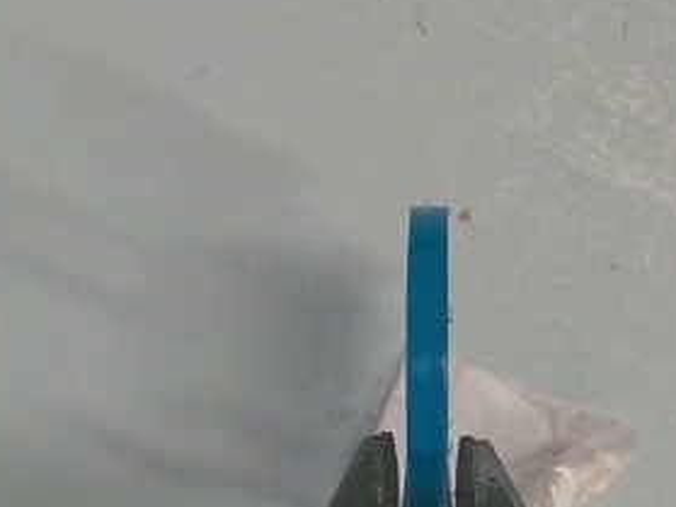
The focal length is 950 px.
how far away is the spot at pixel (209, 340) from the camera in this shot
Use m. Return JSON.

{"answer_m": 0.280}

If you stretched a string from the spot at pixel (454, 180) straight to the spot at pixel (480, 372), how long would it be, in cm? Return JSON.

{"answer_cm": 5.8}

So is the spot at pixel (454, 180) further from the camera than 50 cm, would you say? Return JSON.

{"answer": false}

